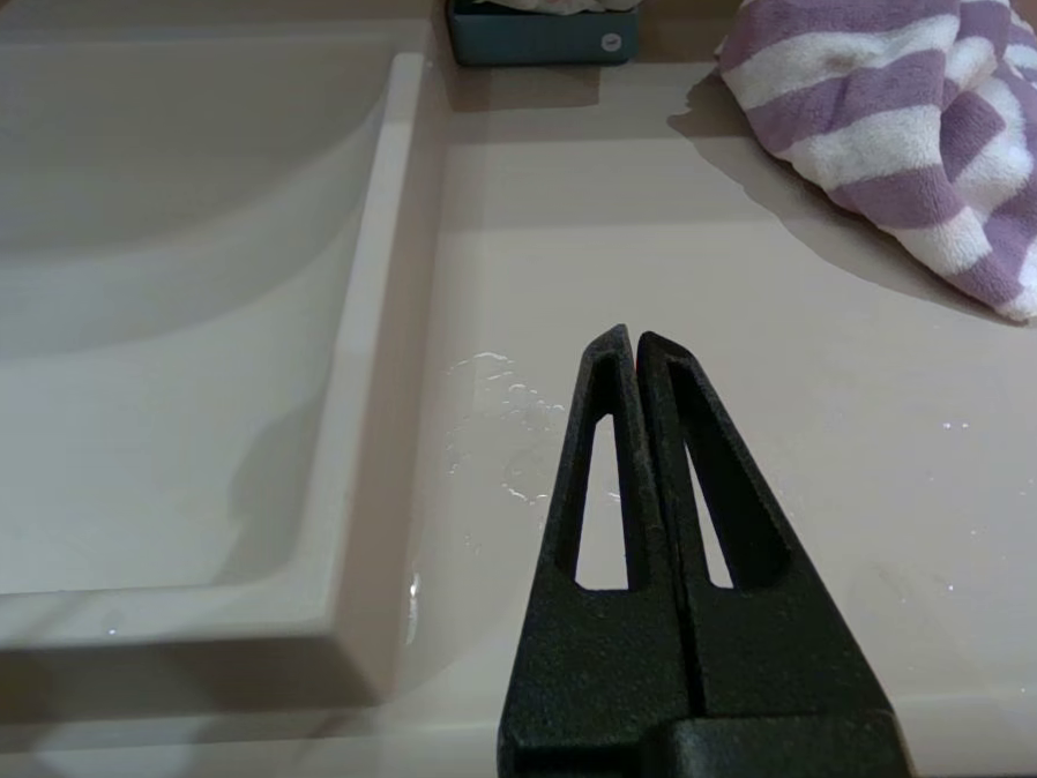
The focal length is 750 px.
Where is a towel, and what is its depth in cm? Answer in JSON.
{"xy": [883, 69], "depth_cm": 32.7}
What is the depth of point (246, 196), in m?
0.403
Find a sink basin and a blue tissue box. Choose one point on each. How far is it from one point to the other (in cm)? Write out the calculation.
Sink basin: pixel (25, 225), depth ≈ 42.2 cm
Blue tissue box: pixel (498, 35), depth ≈ 42.9 cm
Difference in the image plane ≈ 29.2 cm
Depth difference = 42.9 - 42.2 = 0.7 cm
Straight-line distance = √(difference in the image plane² + depth difference²) = √(29.2² + 0.7²) = 29.2 cm
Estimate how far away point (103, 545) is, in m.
0.304
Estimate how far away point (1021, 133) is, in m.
0.340
